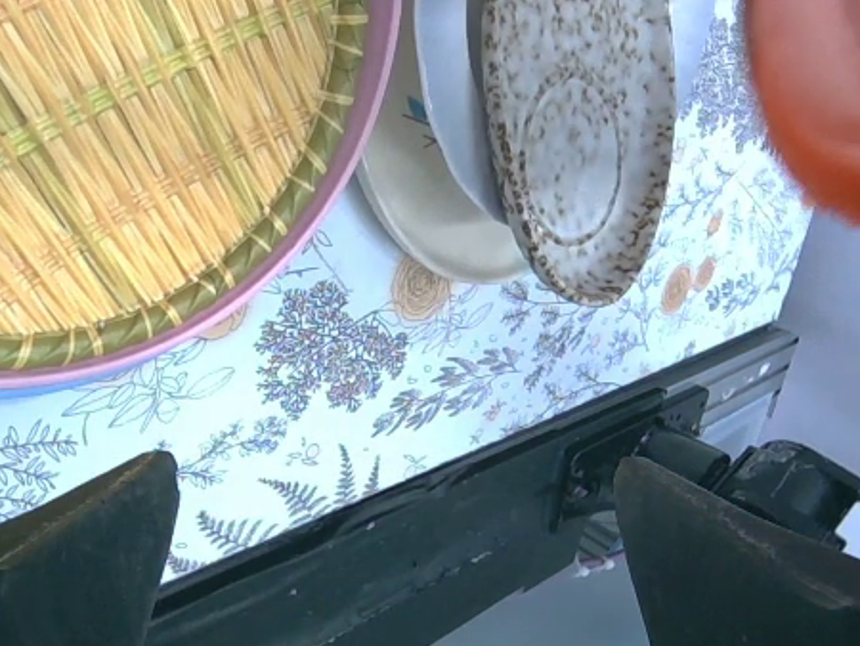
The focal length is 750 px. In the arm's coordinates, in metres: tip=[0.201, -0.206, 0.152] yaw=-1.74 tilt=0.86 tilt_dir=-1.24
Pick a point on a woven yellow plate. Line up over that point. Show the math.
Woven yellow plate: at (75, 117)
Where the gripper would land: (140, 321)
Error right in the image ≈ -0.003 m
Error up in the image ≈ 0.055 m
Image right, in the arm's axes = (cos(yaw), sin(yaw)) = (cos(-1.74), sin(-1.74)) = (-0.168, -0.986)
Image up, in the arm's axes = (-sin(yaw), cos(yaw)) = (0.986, -0.168)
Move = error right × image right + error up × image up = -0.003 × (-0.168, -0.986) + 0.055 × (0.986, -0.168) = (0.055, -0.006) m
Target = tip + move = (0.201, -0.206) + (0.055, -0.006) = (0.256, -0.212) m
Length of the move = √(0.055² + (-0.006)²) = 0.055 m
Lined up before the move (within 0.02 m)? 0.055 ≥ 0.02, so no
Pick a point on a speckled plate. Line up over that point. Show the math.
Speckled plate: at (580, 67)
Where the gripper would land: (140, 321)
Error right in the image ≈ 0.185 m
Error up in the image ≈ 0.055 m
Image right, in the arm's axes = (cos(yaw), sin(yaw)) = (cos(-1.74), sin(-1.74)) = (-0.168, -0.986)
Image up, in the arm's axes = (-sin(yaw), cos(yaw)) = (0.986, -0.168)
Move = error right × image right + error up × image up = 0.185 × (-0.168, -0.986) + 0.055 × (0.986, -0.168) = (0.023, -0.192) m
Target = tip + move = (0.201, -0.206) + (0.023, -0.192) = (0.224, -0.398) m
Length of the move = √(0.023² + (-0.192)²) = 0.193 m
Lined up before the move (within 0.02 m)? 0.193 ≥ 0.02, so no
